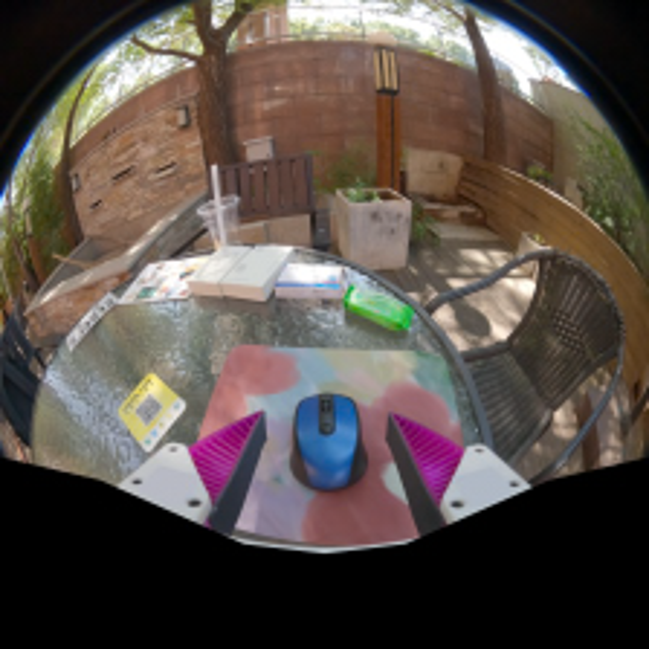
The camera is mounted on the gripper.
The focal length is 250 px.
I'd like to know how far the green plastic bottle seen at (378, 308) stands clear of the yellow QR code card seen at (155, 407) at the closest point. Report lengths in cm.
23
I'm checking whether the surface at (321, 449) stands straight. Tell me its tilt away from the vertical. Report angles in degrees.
87
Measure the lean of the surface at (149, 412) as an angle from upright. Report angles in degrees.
90
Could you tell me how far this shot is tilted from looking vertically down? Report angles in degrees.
46
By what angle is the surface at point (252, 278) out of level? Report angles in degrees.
4
